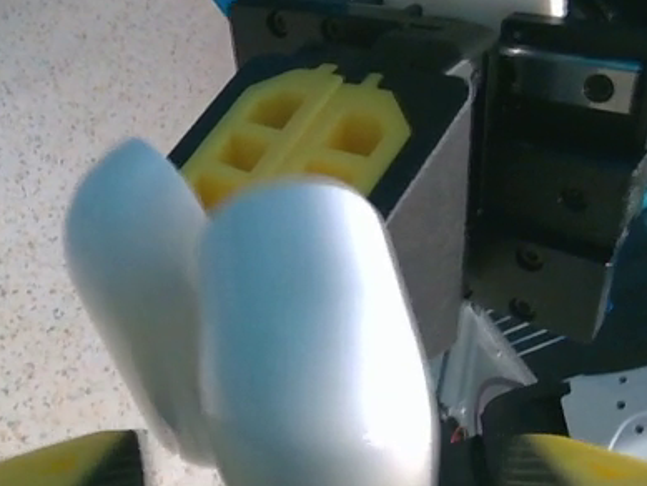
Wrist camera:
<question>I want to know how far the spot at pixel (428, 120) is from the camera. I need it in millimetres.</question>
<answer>Seen from the camera, the spot at pixel (428, 120) lies at a depth of 112 millimetres.</answer>
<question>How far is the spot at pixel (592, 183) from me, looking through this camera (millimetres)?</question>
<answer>The spot at pixel (592, 183) appears at a camera distance of 132 millimetres.</answer>
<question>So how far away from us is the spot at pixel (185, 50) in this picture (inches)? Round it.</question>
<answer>Seen from the camera, the spot at pixel (185, 50) lies at a depth of 22 inches.</answer>
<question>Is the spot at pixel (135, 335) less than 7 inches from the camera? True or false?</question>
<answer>True.</answer>
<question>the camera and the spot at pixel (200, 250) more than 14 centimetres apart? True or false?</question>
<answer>False.</answer>
